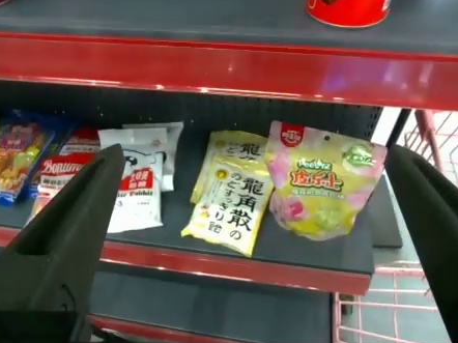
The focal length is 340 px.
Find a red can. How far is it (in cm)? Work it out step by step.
Location: (346, 3)
Edge pixels: (307, 4), (389, 4)
Span in the image = 389 - 307 = 82 px
True span ~ 5.9 cm
Distance = focal length * true span / span in the image = 340 * 5.9 / 82 = 24.5 cm
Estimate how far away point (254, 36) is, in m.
0.26
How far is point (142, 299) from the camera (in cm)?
92.8
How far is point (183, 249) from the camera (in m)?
0.60
